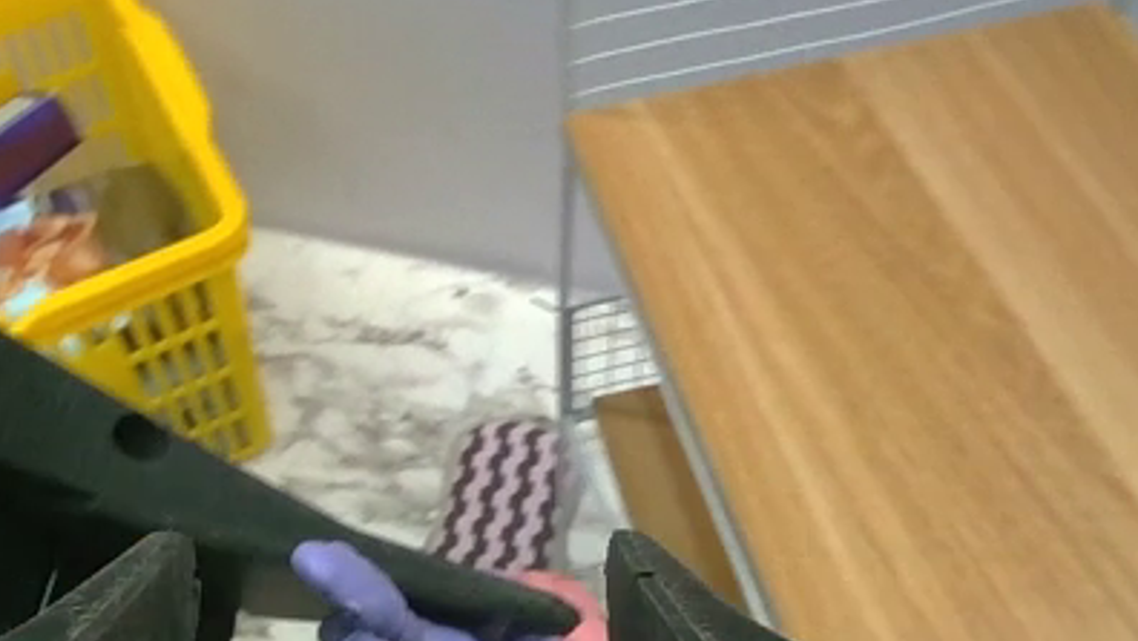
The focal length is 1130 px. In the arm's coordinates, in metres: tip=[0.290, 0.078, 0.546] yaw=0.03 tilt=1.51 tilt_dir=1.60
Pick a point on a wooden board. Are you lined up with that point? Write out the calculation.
Wooden board: at (1007, 340)
Going straight down, the gripper lands at: (420, 631)
Offset right in the image ~ 0.149 m
Offset up in the image ~ 0.120 m
Image right, in the arm's axes = (cos(yaw), sin(yaw)) = (cos(0.03), sin(0.03)) = (1.000, 0.030)
Image up, in the arm's axes = (-sin(yaw), cos(yaw)) = (-0.030, 1.000)
Move = offset right * image right + offset up * image up = 0.149 * (1.000, 0.030) + 0.120 * (-0.030, 1.000) = (0.145, 0.124) m
New position = tip + move = (0.290, 0.078) + (0.145, 0.124) = (0.435, 0.202) m
Distance to move = sqrt(0.145**2 + 0.124**2) = 0.191 m
Lined up (within 0.02 m)? 0.191 >= 0.02, so no
